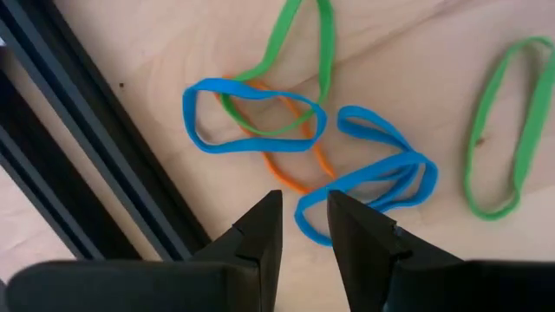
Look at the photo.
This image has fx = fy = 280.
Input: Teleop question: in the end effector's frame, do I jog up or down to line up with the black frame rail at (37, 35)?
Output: For pointing at the black frame rail at (37, 35), the required vertical shift in gripper coordinates is up.
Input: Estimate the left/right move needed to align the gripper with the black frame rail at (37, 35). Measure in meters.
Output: The TCP must translate sideways to align with the black frame rail at (37, 35), by 0.119 m left.
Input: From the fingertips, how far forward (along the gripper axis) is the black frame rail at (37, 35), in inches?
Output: The approach depth from the fingertips to the black frame rail at (37, 35) is about 1.5 in.
